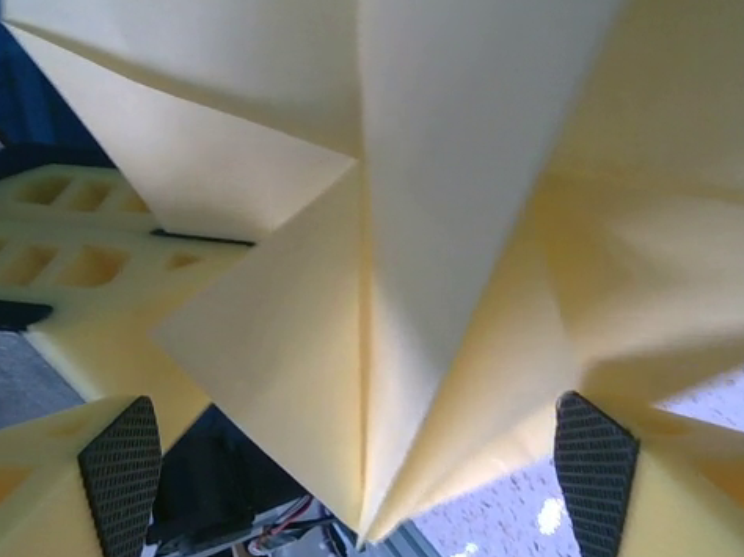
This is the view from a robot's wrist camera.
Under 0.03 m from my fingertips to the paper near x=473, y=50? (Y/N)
N

